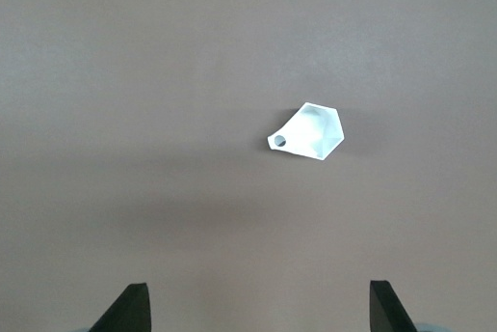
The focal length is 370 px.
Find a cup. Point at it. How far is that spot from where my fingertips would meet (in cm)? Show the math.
Where the fingertips would meet: pixel (260, 288), depth ~ 16.4 cm
Cup: pixel (308, 134), depth ~ 61.6 cm
Ahead = object depth - fingertip depth = 61.6 - 16.4 = 45.2 cm
Right of the fingertips ~ 5.0 cm
Down from the fingertips ~ -8.8 cm
Distance = sqrt(ahead**2 + right**2 + down**2) = sqrt(45.2**2 + 5.0**2 + (-8.8)**2) = 46.3 cm
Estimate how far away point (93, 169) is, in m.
0.65
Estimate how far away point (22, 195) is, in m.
0.66
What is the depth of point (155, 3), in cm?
60.8
